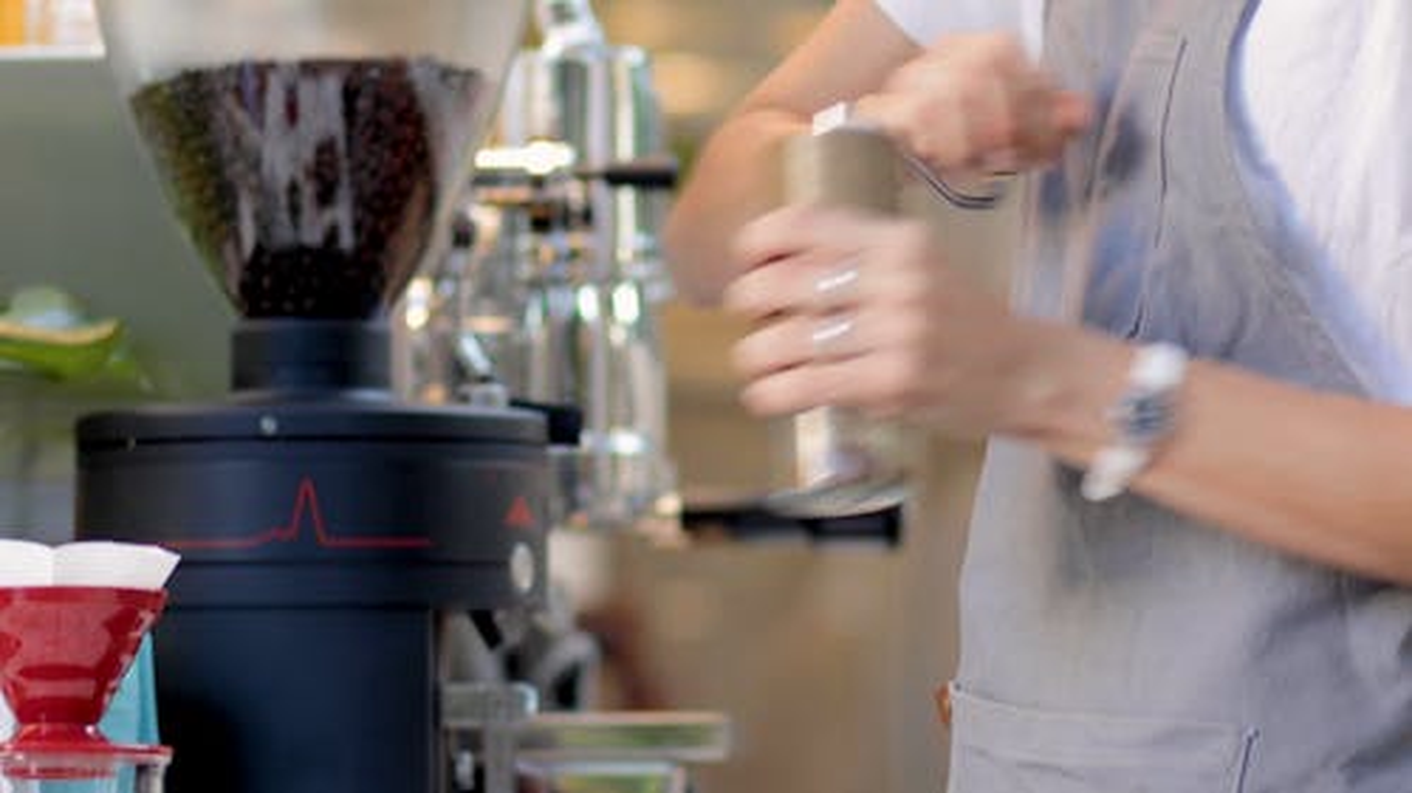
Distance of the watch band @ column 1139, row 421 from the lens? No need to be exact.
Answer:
roughly 204cm
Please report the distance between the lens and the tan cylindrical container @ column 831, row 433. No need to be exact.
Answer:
roughly 206cm
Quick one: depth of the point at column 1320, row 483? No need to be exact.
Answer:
roughly 204cm
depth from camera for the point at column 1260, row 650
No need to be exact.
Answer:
roughly 214cm
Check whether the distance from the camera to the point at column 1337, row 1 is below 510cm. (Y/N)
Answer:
Y
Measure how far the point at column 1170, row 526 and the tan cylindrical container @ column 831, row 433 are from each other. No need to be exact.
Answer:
roughly 20cm
